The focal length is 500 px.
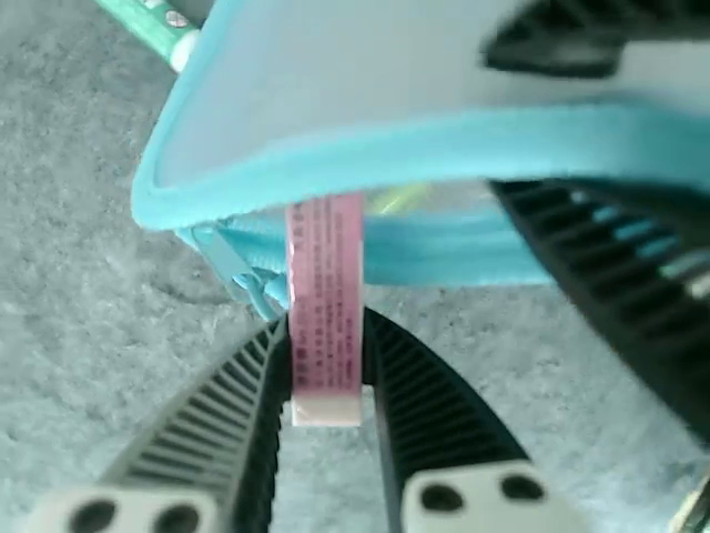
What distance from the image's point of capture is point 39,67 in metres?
0.23

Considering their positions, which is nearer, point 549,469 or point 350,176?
point 350,176

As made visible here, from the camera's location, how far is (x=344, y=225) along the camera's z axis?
0.353 ft

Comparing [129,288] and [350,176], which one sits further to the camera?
[129,288]

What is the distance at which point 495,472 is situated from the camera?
0.08 m

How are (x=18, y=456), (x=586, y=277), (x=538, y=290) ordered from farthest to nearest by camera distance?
(x=18, y=456) > (x=538, y=290) > (x=586, y=277)

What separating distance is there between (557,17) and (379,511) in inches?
9.10

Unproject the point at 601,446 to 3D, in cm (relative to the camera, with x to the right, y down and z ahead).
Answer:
(11.3, 8.1, 22.8)

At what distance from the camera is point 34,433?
0.855 feet

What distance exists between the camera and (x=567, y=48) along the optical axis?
0.263ft

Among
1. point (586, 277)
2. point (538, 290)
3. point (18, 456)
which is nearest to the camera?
point (586, 277)

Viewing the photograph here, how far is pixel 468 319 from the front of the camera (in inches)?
8.86

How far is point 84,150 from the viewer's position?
232 millimetres

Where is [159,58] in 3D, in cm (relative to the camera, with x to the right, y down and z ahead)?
(-8.5, -9.2, 22.1)

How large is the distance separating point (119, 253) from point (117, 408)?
0.08m

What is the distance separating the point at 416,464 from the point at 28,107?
9.59 inches

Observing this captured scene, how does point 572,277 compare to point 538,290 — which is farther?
point 538,290

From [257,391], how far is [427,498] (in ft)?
0.13

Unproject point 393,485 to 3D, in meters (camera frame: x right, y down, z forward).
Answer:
(0.006, 0.035, 0.080)

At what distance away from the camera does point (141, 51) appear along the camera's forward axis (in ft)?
0.73

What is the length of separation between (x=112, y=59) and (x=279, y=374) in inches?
7.34

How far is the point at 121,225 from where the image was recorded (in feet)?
0.77
